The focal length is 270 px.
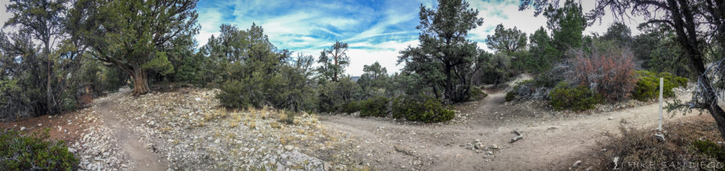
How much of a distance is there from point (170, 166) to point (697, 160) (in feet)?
30.2

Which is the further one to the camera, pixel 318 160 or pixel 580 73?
pixel 580 73

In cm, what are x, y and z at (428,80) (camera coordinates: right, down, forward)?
(349, -24, 1419)

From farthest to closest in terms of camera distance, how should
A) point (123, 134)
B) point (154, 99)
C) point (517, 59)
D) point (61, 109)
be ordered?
point (517, 59)
point (154, 99)
point (61, 109)
point (123, 134)

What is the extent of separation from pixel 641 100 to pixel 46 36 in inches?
844

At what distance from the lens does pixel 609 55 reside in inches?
507

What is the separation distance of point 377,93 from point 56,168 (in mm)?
19319

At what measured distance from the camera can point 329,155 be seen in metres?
6.59

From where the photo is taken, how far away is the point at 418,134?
9.91 meters

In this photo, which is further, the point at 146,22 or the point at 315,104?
the point at 315,104

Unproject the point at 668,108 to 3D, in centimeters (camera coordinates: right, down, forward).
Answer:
(504, 38, 443)

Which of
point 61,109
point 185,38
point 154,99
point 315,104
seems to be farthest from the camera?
point 315,104

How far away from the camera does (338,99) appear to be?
2173 cm

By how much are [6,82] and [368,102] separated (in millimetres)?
13946

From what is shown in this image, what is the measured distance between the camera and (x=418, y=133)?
10.1 meters

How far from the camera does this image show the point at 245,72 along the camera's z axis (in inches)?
636

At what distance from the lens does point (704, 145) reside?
409 cm

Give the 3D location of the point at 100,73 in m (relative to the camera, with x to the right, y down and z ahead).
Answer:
(-18.37, -0.87, 18.86)

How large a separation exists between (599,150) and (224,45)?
22.8 m

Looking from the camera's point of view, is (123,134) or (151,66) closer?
(123,134)

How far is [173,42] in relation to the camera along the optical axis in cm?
1474

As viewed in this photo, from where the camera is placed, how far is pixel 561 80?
49.3 feet

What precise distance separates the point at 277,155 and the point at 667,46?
8316mm
